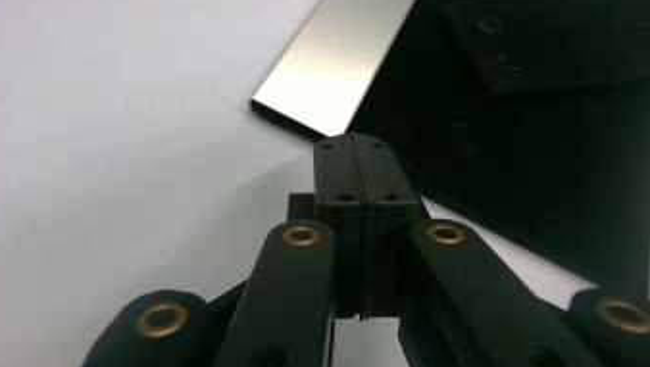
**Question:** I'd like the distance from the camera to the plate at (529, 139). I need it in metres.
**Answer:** 0.145 metres

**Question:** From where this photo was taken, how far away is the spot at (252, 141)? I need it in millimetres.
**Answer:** 123 millimetres

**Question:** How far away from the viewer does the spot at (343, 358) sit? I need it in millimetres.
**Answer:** 102 millimetres

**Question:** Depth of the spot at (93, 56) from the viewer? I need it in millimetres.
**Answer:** 124 millimetres

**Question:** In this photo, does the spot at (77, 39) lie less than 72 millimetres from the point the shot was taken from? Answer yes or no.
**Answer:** no

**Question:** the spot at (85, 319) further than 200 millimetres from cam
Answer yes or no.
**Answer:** no

